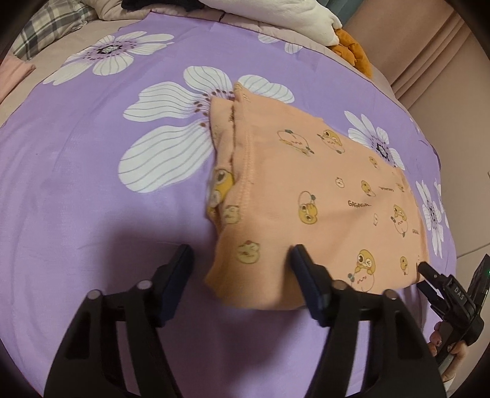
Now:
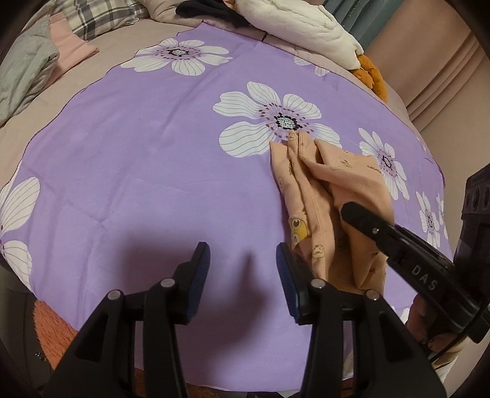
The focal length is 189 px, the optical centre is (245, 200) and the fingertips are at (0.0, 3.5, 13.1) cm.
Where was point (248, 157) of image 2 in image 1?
[160, 191]
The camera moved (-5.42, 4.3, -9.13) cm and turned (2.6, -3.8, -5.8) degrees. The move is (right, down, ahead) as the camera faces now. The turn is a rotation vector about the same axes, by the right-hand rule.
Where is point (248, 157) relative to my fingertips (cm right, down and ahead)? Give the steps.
In image 1: (160, 191)
Lens distortion: small
Without the rotation = (160, 191) rotated by (-2.6, 3.8, 5.8) degrees = (176, 192)
Parallax in x = 176 - 248 = -72 px
Pixels from centre = 176 - 245 = -69 px
Depth = (focal length × move right - pixels from centre × move ahead) / parallax = (189 × (-5.42) - (-69) × (-9.13)) / (-72) = (-1024.38 - 629.97) / (-72) = -1654.35 / (-72) = 23.0 cm
Right of the camera = (x - centre x) × depth / focal length = (248 - 245) × 23.0 / 189 = 0.4 cm
Down from the camera = (y - centre y) × depth / focal length = (157 - 200) × 23.0 / 189 = -5.2 cm
Offset = (right, down, depth) - fingertips = (0.4, -5.2, 23.0) - (0.0, 3.5, 13.1) = (0.4, -8.7, 9.9) cm
Between the fingers? no
